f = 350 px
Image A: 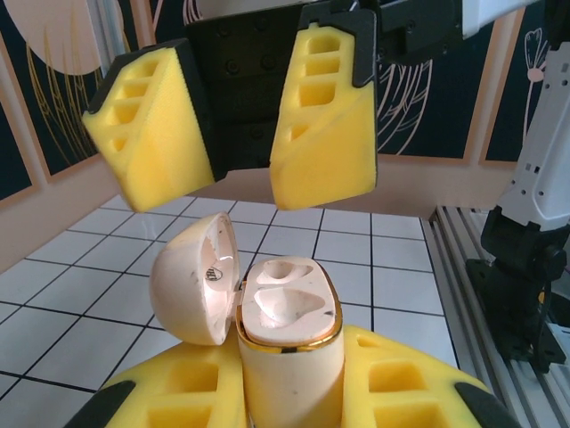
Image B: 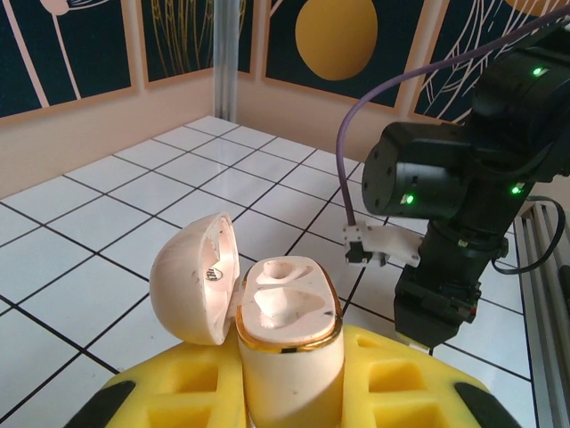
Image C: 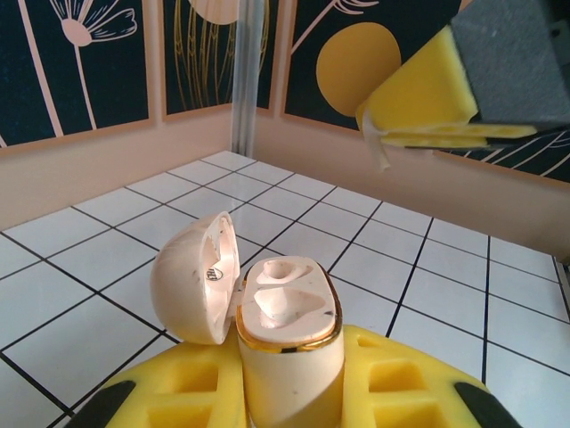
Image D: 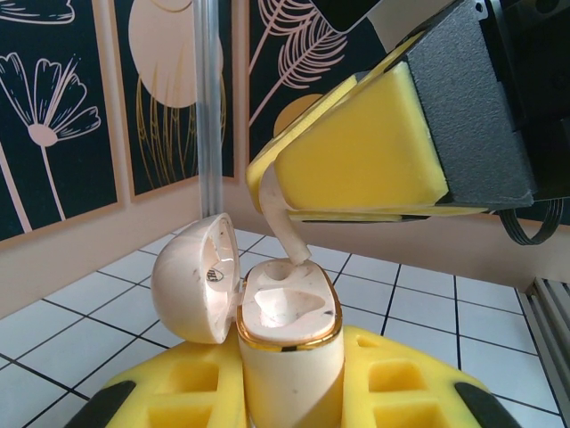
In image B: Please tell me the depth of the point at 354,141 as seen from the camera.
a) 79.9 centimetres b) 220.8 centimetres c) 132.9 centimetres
a
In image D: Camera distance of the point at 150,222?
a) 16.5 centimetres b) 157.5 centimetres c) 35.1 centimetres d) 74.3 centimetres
d
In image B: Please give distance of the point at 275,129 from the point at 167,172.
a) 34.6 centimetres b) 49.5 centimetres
a
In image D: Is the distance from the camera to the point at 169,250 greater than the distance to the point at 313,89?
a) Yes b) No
b
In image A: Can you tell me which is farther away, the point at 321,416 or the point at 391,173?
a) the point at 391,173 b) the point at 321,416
a
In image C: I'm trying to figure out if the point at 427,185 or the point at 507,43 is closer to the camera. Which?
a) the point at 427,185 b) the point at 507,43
b
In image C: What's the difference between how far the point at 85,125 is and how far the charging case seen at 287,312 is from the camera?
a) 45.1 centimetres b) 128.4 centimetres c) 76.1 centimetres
a
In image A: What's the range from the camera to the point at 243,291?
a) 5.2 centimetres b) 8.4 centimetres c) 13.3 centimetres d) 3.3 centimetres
b
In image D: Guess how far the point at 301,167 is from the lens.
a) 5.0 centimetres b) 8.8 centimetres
b
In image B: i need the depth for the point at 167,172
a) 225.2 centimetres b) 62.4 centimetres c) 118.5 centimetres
b
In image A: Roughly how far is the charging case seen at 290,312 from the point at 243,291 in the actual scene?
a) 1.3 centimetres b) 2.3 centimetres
a
